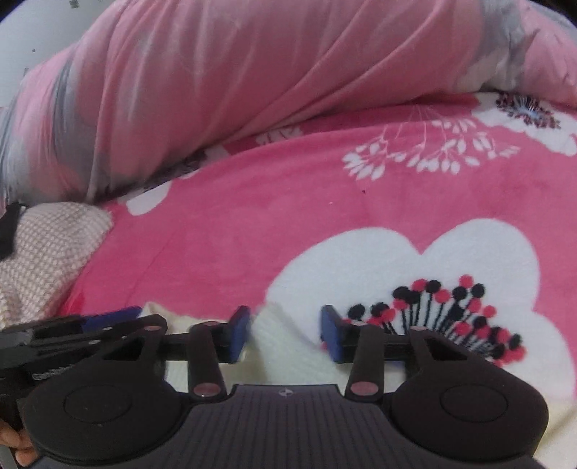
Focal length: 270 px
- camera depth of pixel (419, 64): 233 millimeters
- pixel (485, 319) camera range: 127 millimeters
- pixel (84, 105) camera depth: 268 millimeters
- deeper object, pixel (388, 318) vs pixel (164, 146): Pixel (164, 146)
